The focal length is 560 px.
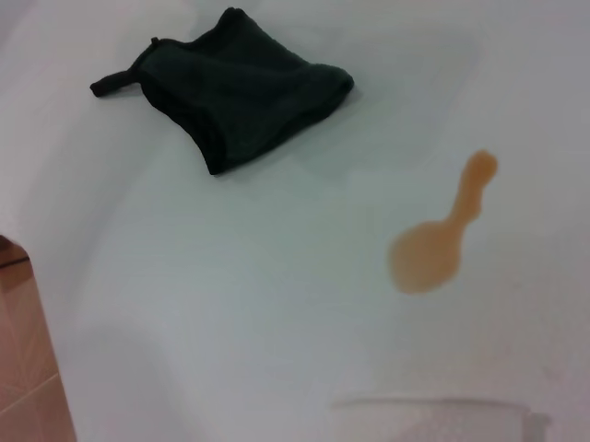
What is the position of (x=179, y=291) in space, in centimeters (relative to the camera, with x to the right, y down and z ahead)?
(-6.4, 3.6, 29.4)

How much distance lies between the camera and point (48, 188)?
35.6 cm

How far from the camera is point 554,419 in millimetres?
223

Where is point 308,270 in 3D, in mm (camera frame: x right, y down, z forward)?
(4, 24, 281)

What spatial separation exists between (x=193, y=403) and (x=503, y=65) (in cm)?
24.3

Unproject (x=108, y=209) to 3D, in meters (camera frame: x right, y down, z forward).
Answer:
(-0.115, -0.008, 0.334)

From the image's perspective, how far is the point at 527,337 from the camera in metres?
0.240

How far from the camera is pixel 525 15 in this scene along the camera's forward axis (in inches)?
12.96

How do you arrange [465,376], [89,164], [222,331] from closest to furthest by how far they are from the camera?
[465,376] → [222,331] → [89,164]

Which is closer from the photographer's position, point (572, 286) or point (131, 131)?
point (572, 286)

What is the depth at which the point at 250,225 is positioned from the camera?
0.996ft

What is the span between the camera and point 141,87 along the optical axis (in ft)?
1.164

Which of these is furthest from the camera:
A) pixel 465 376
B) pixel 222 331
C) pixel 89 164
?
pixel 89 164

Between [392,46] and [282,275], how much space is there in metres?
0.161

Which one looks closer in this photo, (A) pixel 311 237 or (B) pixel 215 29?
(A) pixel 311 237

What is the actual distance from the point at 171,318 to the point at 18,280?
3.891 ft

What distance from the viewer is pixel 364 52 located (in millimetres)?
346

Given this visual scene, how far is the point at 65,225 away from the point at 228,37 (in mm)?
156

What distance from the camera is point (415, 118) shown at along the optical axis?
0.311 meters

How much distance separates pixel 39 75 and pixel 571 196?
367mm

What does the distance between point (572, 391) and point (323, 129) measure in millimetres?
183

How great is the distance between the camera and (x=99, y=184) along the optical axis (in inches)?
13.63

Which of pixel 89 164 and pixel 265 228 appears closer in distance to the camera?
pixel 265 228
